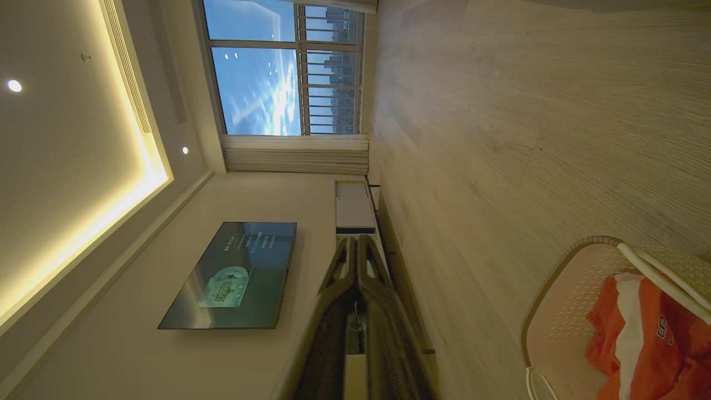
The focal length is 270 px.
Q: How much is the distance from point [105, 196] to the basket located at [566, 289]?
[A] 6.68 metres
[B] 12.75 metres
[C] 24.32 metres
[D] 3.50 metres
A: D
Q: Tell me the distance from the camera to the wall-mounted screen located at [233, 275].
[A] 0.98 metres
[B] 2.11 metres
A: B
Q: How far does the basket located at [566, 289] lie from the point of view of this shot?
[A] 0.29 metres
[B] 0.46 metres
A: B
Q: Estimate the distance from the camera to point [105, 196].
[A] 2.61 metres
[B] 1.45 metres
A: A
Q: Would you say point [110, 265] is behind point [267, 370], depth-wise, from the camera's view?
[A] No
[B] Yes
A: B
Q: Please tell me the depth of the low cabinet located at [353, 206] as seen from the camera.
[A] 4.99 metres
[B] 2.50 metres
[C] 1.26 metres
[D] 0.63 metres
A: B
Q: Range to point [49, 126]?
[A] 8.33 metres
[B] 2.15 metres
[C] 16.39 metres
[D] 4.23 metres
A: B
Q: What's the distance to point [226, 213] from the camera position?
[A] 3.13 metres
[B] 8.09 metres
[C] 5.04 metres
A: A
